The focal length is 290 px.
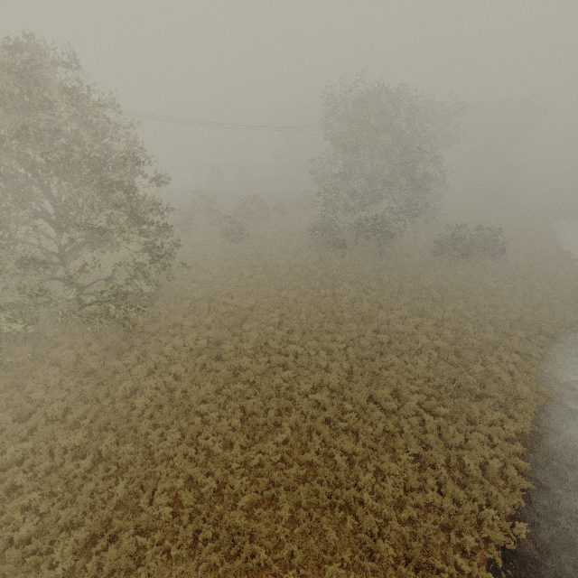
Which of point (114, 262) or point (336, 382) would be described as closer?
point (336, 382)

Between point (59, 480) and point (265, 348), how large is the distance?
33.2ft

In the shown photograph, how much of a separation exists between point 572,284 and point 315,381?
2660 centimetres

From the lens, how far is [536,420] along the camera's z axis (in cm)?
1368

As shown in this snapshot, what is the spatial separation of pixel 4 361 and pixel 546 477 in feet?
78.7

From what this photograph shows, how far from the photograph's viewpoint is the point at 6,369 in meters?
14.4

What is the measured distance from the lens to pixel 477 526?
984 cm

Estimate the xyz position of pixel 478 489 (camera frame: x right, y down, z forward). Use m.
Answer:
(6.73, 7.14, 10.27)

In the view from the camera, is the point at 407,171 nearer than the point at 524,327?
No

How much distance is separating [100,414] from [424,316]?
1977cm

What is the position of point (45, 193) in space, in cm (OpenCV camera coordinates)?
(-1157, -453, 1374)

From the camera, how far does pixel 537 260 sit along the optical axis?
3025 centimetres

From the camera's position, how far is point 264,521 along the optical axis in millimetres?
9609

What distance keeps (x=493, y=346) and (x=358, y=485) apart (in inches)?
522

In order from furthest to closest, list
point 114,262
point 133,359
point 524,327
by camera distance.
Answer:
1. point 114,262
2. point 524,327
3. point 133,359

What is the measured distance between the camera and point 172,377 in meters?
14.7

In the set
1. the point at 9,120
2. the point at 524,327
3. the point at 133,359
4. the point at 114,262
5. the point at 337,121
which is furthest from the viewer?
the point at 337,121

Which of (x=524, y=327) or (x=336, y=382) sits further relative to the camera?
(x=524, y=327)

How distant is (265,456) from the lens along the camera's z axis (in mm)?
11258

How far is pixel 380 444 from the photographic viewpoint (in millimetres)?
12195
